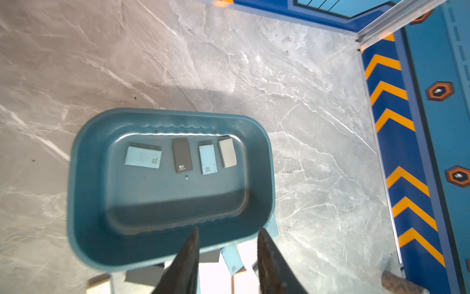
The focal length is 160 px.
Operator: Would it be wrong to say the gripper is to the right of the pale blue rectangular rubber eraser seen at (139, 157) in the wrist camera image?
Robot: no
Operator: Which way does the pale blue rectangular rubber eraser travel if it's shoved inward, toward the photo's middle, right or left?
Robot: right
